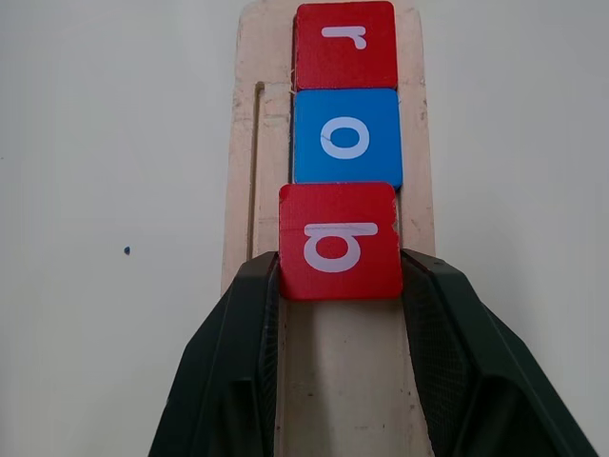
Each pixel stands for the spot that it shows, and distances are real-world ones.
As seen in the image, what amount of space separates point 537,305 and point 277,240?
9.7 centimetres

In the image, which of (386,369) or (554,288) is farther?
(554,288)

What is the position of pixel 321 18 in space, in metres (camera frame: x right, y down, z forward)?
(0.007, -0.068, 0.120)

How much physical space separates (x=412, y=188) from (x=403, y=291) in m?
0.041

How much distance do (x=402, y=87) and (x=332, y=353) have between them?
3.52 inches

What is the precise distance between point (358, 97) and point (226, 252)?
0.063 meters

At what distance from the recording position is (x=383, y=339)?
100 millimetres

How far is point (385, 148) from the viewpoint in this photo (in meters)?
0.107

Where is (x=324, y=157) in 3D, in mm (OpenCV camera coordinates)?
(7, -20, 104)

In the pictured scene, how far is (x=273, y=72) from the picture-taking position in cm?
12.5

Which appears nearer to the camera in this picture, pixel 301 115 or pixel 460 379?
pixel 460 379

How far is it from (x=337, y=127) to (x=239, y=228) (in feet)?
0.139

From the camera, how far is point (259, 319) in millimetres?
68

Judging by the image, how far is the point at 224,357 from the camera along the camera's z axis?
0.062 m

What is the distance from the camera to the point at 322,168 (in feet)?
0.339

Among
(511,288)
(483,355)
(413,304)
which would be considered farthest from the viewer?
(511,288)

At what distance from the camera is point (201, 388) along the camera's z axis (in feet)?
0.193

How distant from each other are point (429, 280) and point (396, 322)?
0.029 metres

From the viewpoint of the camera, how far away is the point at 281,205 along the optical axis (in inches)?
3.89

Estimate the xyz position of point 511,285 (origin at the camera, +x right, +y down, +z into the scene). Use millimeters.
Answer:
(76, 20, 133)

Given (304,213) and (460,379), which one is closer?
(460,379)

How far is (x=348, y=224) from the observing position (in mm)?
96

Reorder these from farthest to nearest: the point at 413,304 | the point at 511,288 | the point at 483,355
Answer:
the point at 511,288 > the point at 413,304 > the point at 483,355
